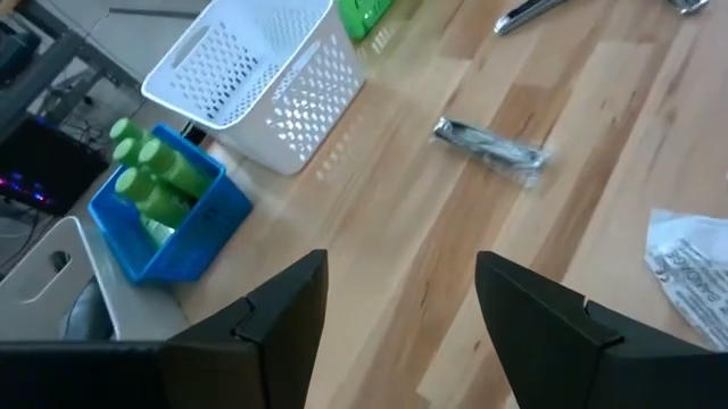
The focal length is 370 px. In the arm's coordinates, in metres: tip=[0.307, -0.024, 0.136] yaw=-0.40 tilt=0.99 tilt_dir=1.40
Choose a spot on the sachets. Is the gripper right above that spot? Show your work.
Sachets: at (688, 267)
Where the gripper would land: (459, 363)
Offset right in the picture ≈ 0.121 m
Offset up in the picture ≈ 0.034 m
Picture right, in the arm's axes = (cos(yaw), sin(yaw)) = (cos(-0.40), sin(-0.40)) = (0.921, -0.389)
Picture up, in the arm's axes = (-sin(yaw), cos(yaw)) = (0.389, 0.921)
Move = offset right × picture right + offset up × picture up = 0.121 × (0.921, -0.389) + 0.034 × (0.389, 0.921) = (0.125, -0.016) m
New position = tip + move = (0.307, -0.024) + (0.125, -0.016) = (0.432, -0.040) m
Distance to move = √(0.125² + (-0.016)²) = 0.126 m
Lined up (within 0.02 m)? 0.126 ≥ 0.02, so no
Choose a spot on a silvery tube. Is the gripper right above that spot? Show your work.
Silvery tube: at (489, 145)
Where the gripper would land: (459, 363)
Offset right in the picture ≈ 0.044 m
Offset up in the picture ≈ 0.136 m
Picture right, in the arm's axes = (cos(yaw), sin(yaw)) = (cos(-0.40), sin(-0.40)) = (0.921, -0.389)
Picture up, in the arm's axes = (-sin(yaw), cos(yaw)) = (0.389, 0.921)
Move = offset right × picture right + offset up × picture up = 0.044 × (0.921, -0.389) + 0.136 × (0.389, 0.921) = (0.093, 0.108) m
New position = tip + move = (0.307, -0.024) + (0.093, 0.108) = (0.400, 0.084) m
Distance to move = √(0.093² + 0.108²) = 0.143 m
Lined up (within 0.02 m)? 0.143 ≥ 0.02, so no
